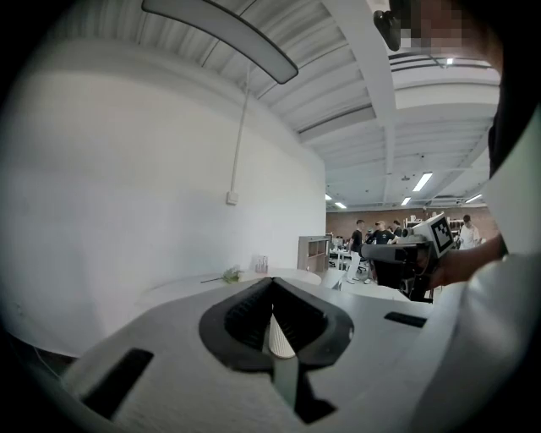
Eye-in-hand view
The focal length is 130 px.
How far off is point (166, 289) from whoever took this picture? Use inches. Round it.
20 in
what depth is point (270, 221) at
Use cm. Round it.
131 cm
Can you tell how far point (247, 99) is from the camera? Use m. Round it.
1.12 m
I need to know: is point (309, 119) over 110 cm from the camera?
yes
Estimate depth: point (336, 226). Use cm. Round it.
520 cm
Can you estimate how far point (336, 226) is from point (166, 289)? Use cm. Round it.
581 cm
